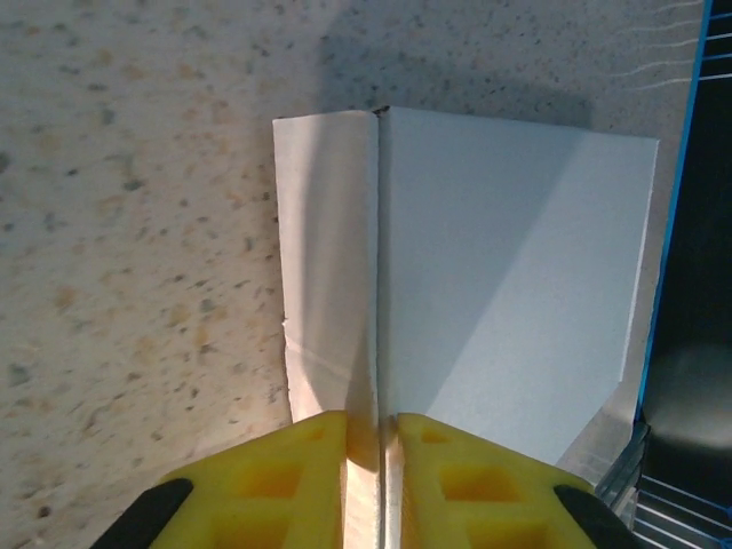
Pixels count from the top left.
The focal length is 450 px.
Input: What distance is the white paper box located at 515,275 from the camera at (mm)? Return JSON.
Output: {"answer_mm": 117}
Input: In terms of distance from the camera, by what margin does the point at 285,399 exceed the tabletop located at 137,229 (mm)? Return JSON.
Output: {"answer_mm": 31}
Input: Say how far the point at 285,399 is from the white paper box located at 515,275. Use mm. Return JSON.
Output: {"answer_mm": 68}
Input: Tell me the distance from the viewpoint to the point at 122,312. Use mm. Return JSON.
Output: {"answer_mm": 81}
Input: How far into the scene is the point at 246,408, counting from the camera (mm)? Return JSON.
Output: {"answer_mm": 104}
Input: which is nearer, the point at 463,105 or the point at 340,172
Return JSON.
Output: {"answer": "point at 340,172"}
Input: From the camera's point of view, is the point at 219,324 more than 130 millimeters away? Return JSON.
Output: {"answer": false}
